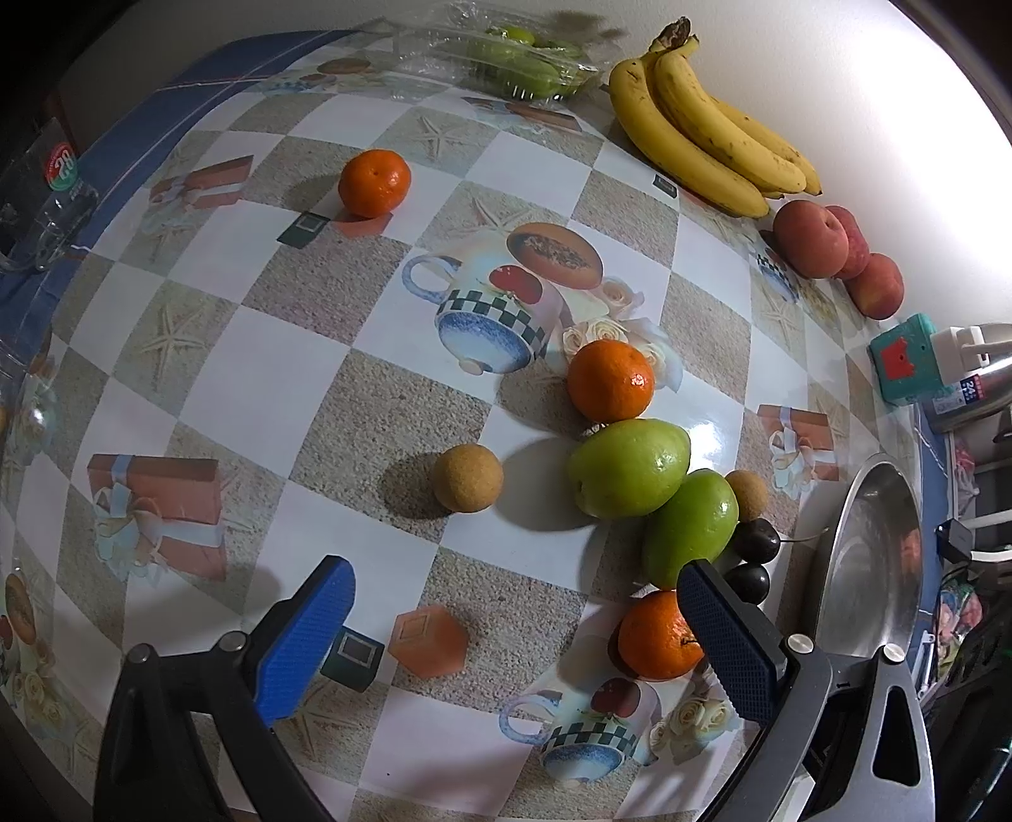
> Looking at the small round brown fruit near [465, 472], how wide is it? Spell it out.
Twenty-five millimetres
> Distance of the orange near [609, 380] from the lens? Spell it out.
One hundred forty-five millimetres
